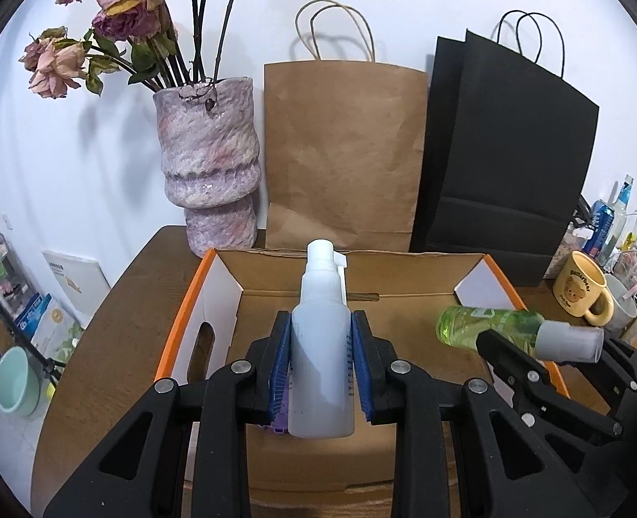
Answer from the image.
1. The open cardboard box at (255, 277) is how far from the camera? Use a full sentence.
From the lens, the open cardboard box at (255, 277) is about 28.5 cm away.
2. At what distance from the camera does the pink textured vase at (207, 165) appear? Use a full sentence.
The image puts the pink textured vase at (207, 165) at a depth of 24.5 cm.
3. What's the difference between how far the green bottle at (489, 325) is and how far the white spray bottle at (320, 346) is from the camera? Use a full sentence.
The extra depth of the green bottle at (489, 325) over the white spray bottle at (320, 346) is 2.8 cm.
